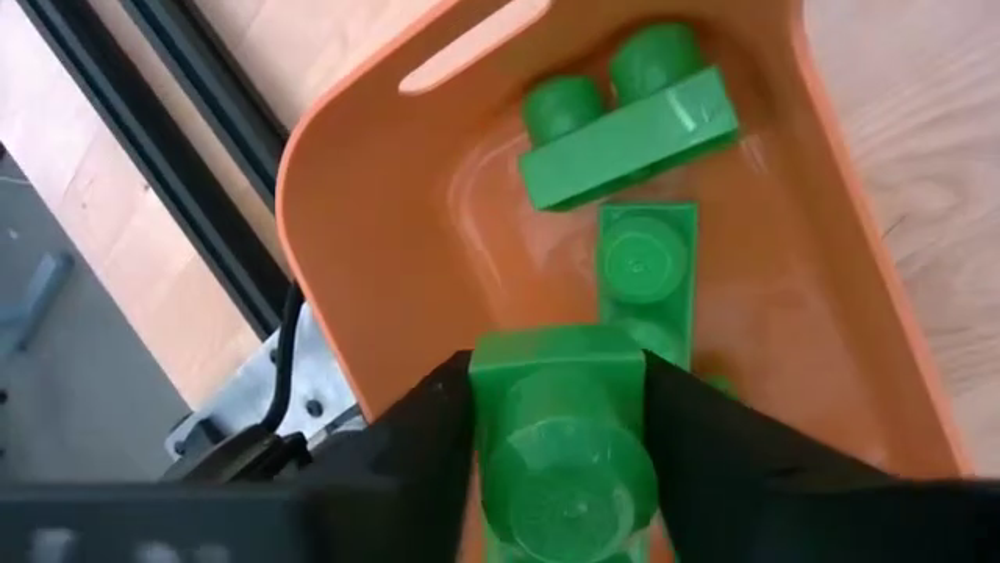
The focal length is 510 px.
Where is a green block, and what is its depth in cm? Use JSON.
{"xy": [647, 244], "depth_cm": 14.3}
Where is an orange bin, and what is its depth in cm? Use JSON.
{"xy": [432, 263], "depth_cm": 20.1}
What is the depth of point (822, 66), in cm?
15.6
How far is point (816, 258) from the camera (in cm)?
16.5
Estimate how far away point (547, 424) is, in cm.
7.1
